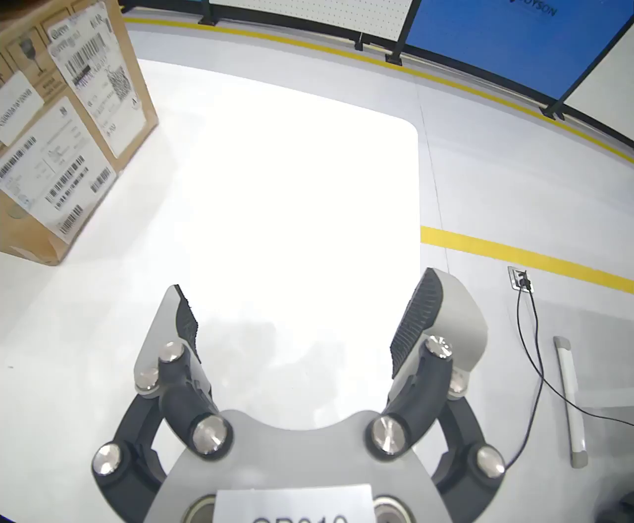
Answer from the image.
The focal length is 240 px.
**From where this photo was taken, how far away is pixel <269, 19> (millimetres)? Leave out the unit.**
1751

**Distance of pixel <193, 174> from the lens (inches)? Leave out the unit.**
12.0

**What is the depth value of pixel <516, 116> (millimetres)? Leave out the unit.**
1641

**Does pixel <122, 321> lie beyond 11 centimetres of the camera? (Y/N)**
Y

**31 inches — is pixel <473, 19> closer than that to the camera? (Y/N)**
N

